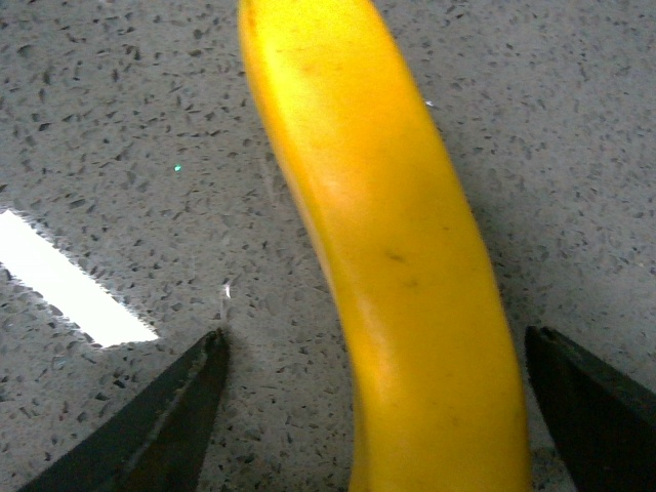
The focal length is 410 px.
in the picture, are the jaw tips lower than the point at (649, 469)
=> No
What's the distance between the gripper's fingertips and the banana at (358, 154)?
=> About 4.6 cm
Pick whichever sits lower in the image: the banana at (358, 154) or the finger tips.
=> The finger tips
